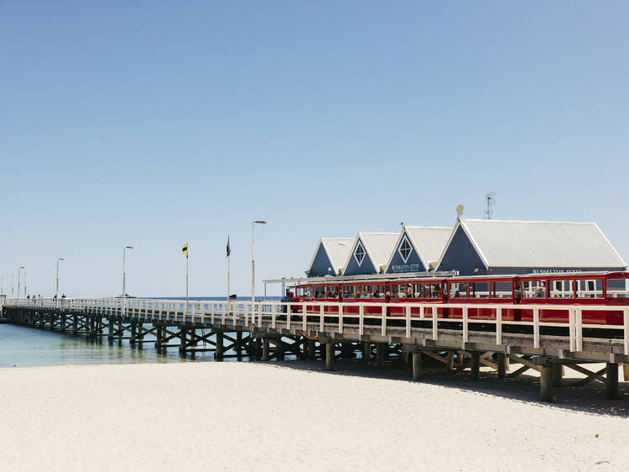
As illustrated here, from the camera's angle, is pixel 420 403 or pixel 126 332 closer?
pixel 420 403

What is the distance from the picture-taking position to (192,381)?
21.9m

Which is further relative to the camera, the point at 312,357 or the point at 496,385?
the point at 312,357

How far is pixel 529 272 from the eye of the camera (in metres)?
35.3

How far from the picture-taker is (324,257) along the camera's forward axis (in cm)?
5266

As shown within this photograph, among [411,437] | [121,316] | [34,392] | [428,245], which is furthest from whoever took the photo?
[121,316]

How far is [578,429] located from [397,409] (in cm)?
443

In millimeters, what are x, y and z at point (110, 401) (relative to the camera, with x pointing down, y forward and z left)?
(4706, 18016, 5832)

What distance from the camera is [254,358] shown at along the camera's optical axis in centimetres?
3341

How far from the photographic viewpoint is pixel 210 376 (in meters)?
23.3

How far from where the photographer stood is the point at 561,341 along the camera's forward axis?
1655 cm

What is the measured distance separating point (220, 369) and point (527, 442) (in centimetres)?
1564

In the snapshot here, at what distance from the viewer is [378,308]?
2742 centimetres

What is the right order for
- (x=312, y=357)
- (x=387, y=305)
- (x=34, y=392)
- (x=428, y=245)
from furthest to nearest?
(x=428, y=245)
(x=312, y=357)
(x=387, y=305)
(x=34, y=392)

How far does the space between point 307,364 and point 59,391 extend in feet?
38.1

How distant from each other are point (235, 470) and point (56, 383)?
1309 cm

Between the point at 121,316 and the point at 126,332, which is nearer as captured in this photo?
the point at 121,316

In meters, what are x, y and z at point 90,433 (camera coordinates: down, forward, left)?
(4.35, 13.88, 4.94)

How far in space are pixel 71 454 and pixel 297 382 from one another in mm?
10024

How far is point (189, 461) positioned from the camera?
11.6m

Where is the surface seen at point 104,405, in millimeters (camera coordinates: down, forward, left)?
(4650, 17359, 5781)

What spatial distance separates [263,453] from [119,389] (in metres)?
9.79

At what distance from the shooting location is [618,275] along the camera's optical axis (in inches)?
709
